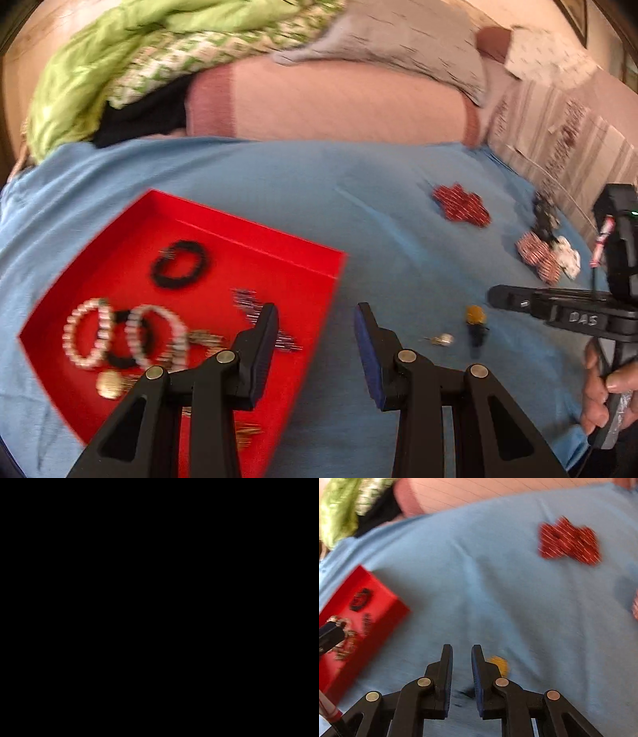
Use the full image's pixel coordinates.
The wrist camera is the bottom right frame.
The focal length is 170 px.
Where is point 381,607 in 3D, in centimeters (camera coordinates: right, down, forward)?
(-16.6, 0.1, 25.6)

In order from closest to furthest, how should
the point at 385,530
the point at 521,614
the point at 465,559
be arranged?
the point at 521,614 < the point at 465,559 < the point at 385,530

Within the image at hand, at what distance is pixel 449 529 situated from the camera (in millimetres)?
333

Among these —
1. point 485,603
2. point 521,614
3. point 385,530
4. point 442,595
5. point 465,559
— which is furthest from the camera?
point 385,530

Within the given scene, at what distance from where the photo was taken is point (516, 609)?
0.187m

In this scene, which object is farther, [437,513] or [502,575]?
[437,513]

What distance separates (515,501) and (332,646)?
0.438 m

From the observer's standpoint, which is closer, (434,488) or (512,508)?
(512,508)

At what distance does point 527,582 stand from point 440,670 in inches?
6.11

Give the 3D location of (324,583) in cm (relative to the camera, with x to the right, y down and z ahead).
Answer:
(-53.7, -8.6, 39.9)

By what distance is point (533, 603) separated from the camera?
18.4cm

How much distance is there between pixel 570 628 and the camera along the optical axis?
0.510 ft

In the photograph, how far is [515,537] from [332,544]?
29.34 inches

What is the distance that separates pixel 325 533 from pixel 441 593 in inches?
27.76

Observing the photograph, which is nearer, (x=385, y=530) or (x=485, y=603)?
(x=485, y=603)

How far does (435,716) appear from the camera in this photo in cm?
6.4

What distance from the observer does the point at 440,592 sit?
236 millimetres

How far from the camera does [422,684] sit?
0.074 metres

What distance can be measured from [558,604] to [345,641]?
0.340 metres

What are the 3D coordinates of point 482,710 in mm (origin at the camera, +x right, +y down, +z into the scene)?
(3, 48, 68)

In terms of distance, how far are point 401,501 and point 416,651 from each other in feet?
1.691

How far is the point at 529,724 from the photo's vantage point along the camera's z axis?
53 millimetres

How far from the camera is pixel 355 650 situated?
17.8cm
